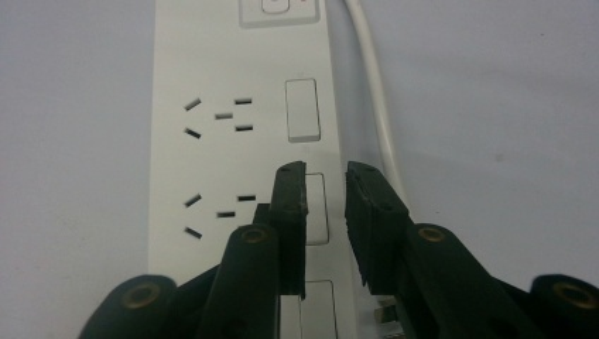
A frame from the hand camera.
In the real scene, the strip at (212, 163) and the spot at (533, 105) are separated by 164 mm, point to point.
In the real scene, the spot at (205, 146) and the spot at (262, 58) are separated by 49 mm, point to point.
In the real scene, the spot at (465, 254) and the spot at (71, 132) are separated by 192 mm, point to point.
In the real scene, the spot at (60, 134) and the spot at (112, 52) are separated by 54 mm, point to point.
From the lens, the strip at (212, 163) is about 134 mm away.
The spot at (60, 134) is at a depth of 165 mm.
